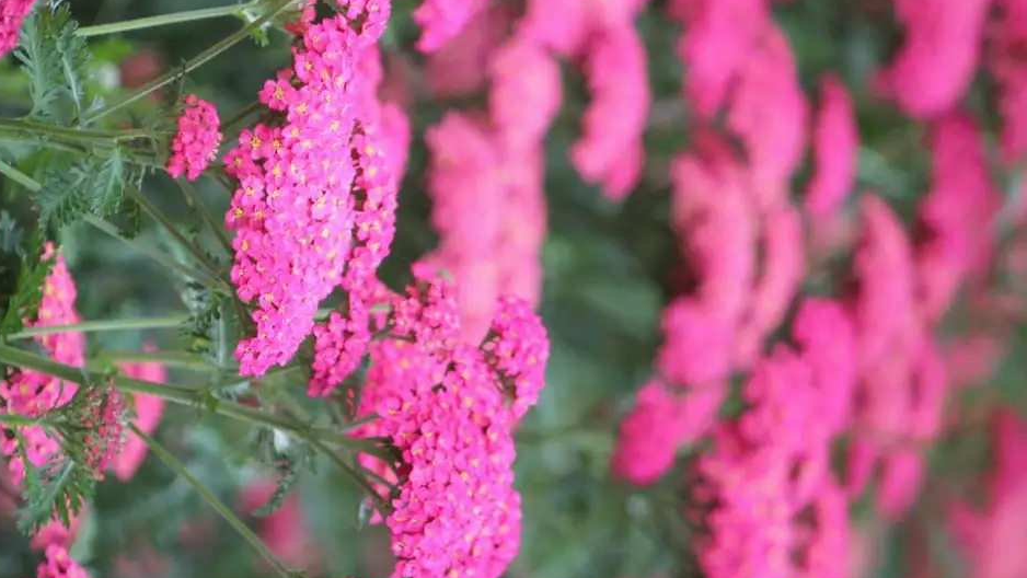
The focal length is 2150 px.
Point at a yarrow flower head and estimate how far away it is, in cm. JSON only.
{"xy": [296, 194], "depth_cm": 35.1}
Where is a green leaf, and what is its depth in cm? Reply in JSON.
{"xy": [53, 51], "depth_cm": 35.1}
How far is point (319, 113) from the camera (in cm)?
35.3
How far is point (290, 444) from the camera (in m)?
0.39
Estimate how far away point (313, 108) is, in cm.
35.3
